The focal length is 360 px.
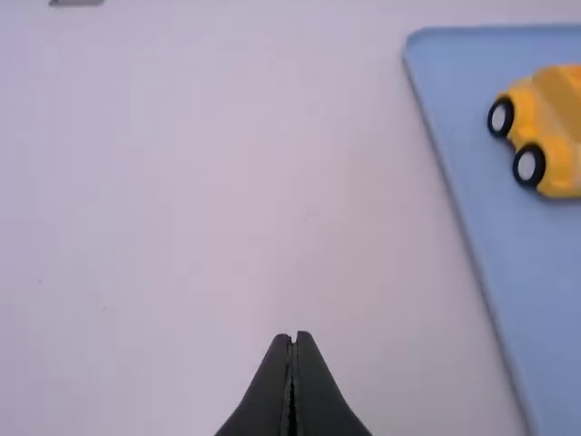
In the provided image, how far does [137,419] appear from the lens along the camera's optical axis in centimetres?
17.0

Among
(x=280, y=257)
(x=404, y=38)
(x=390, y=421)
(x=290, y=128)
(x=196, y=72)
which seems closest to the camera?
(x=390, y=421)

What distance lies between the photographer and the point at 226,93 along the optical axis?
31.2 cm

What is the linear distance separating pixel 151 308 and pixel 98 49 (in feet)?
0.979

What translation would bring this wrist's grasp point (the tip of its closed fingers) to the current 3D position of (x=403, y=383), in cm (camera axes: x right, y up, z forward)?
(5.5, -4.5, 8.1)

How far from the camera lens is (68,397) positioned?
176mm

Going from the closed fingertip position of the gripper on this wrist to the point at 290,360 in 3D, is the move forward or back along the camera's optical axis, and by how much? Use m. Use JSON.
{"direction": "back", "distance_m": 0.017}

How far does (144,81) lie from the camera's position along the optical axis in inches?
12.81

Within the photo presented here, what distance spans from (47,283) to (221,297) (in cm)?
10.7

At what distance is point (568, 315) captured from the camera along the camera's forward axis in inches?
7.35

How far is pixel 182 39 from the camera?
0.366m

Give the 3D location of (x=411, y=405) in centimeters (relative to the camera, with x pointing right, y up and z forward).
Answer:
(5.8, -8.8, 17.0)

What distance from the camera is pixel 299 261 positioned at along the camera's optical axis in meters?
0.216

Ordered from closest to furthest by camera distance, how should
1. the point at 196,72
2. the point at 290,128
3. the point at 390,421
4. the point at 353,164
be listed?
the point at 390,421, the point at 353,164, the point at 290,128, the point at 196,72

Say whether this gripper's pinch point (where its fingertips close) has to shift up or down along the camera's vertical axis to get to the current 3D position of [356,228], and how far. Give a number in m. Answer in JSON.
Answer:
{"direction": "up", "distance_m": 0.031}

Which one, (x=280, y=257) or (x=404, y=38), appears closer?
(x=280, y=257)

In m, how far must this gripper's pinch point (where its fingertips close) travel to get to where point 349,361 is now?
0.100

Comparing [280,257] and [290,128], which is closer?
[280,257]

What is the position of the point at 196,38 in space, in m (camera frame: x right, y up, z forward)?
(-0.098, 0.190, 0.365)

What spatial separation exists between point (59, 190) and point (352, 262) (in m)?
0.212

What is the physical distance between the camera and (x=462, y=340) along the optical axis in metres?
0.187

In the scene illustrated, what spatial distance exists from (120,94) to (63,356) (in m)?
0.226

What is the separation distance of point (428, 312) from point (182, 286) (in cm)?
14.1

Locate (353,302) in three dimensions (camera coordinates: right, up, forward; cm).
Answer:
(3.5, -4.5, 20.0)

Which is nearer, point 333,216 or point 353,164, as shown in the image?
point 333,216

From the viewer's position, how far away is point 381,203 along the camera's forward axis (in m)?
0.239

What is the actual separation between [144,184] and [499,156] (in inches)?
10.14
